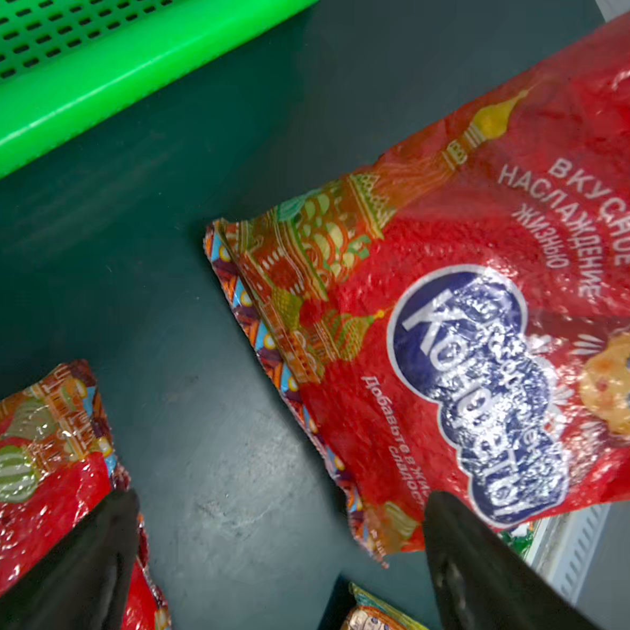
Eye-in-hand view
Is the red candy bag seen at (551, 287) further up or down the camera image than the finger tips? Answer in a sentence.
The red candy bag seen at (551, 287) is further up in the camera image.
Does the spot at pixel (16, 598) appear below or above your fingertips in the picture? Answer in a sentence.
In the picture, the spot at pixel (16, 598) is below the fingertips.
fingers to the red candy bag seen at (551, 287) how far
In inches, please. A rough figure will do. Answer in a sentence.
The gap is 5 inches.
